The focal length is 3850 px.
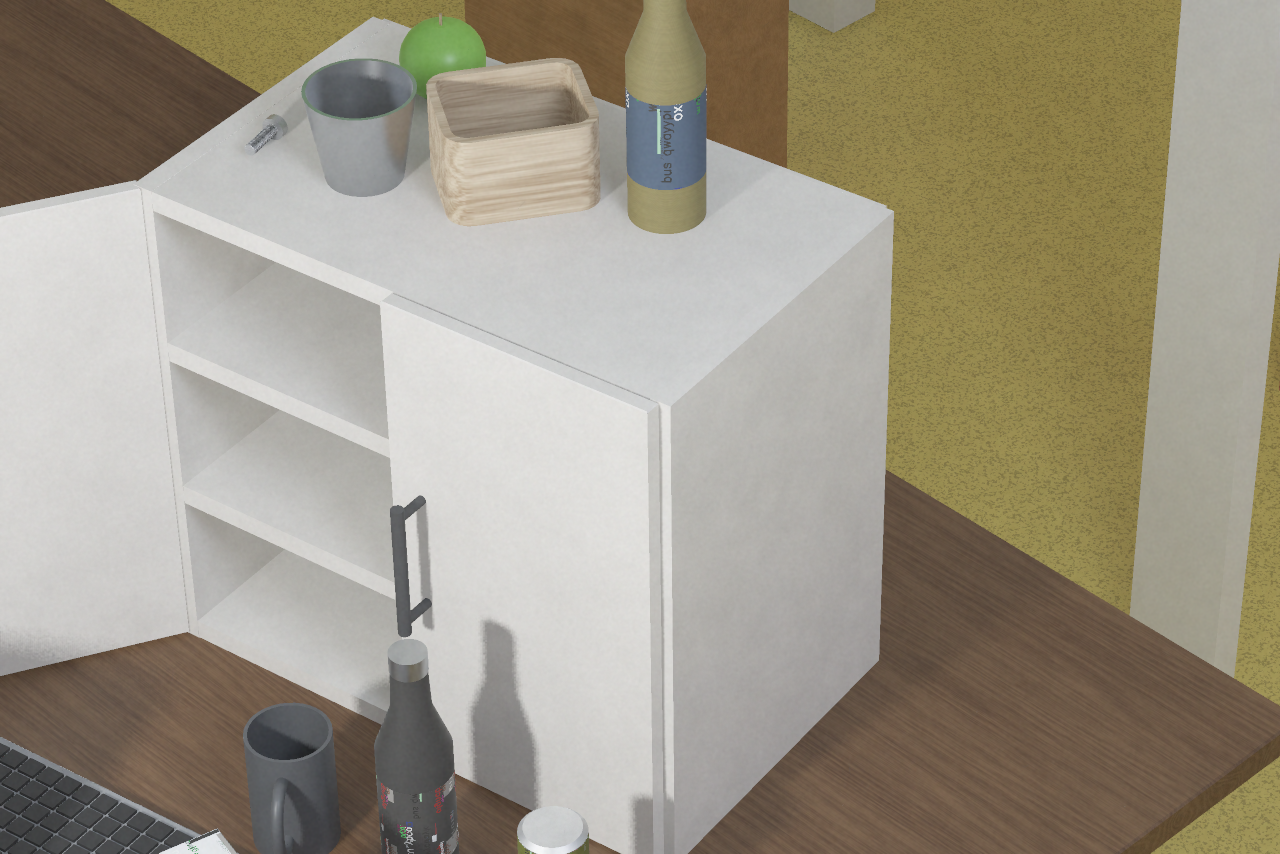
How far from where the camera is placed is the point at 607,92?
4.524 m

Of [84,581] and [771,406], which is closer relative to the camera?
[771,406]

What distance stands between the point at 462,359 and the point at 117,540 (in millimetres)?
469

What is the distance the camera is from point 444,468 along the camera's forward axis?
2.900 meters

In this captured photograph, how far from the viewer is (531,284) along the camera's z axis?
2.858 m

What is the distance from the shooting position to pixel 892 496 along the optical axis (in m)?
3.375

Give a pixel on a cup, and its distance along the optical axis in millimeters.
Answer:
[361, 123], 2898 millimeters

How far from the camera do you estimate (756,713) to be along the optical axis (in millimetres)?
3038

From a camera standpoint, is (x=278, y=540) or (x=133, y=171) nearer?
(x=278, y=540)

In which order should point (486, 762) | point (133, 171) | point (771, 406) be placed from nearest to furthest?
point (771, 406) < point (486, 762) < point (133, 171)

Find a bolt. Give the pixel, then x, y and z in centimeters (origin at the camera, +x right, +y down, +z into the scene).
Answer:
[269, 132], at (-28.9, -22.9, 300.3)

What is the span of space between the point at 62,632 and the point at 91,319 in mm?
310

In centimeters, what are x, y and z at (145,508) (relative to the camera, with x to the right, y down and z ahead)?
(-40.4, 6.7, 314.7)

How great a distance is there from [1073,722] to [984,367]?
56.78 inches

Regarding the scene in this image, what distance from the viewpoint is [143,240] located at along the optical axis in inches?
117.88

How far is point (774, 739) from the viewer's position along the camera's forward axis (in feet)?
10.116

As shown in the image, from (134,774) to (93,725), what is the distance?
72mm

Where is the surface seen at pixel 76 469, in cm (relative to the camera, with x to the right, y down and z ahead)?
(-45.3, 3.4, 310.0)

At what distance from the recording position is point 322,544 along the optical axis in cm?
307.6
